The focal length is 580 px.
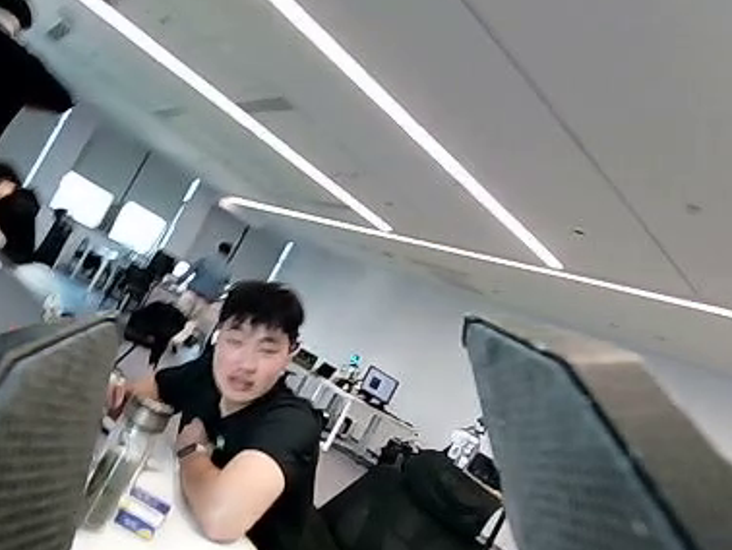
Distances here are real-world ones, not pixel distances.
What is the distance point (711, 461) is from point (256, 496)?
3.283 feet

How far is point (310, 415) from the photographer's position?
119.8 cm

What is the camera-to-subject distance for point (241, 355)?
1138 millimetres

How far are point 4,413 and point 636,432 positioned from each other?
0.068 meters

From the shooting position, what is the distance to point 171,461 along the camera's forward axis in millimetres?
1150

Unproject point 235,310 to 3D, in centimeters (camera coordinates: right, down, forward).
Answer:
(-26.1, 7.2, 114.3)

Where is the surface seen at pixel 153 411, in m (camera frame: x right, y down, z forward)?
(-0.292, 0.189, 0.773)

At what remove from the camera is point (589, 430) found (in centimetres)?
6.8

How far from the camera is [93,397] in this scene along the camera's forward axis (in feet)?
0.281

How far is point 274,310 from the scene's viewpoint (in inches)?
45.14

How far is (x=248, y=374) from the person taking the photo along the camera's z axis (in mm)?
1152

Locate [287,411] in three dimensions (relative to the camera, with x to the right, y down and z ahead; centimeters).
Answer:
(-15.7, 27.4, 115.3)

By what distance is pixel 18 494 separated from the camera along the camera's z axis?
60 millimetres

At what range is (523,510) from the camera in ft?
0.274
